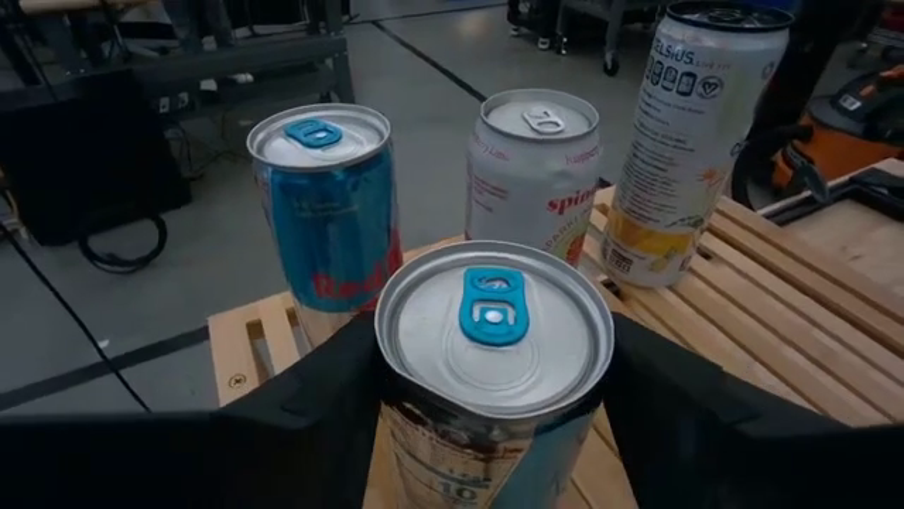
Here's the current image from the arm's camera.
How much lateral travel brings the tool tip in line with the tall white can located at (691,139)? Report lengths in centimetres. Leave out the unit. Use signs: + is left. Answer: -10.5
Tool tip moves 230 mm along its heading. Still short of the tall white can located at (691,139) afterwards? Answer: no
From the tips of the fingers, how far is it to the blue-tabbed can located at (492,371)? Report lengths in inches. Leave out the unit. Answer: 1.0
